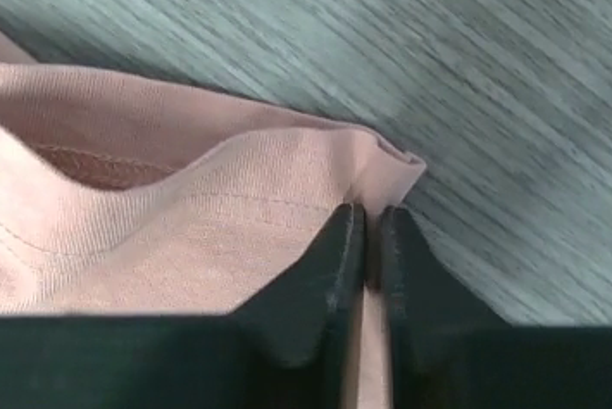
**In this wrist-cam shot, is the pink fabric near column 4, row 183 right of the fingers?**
No

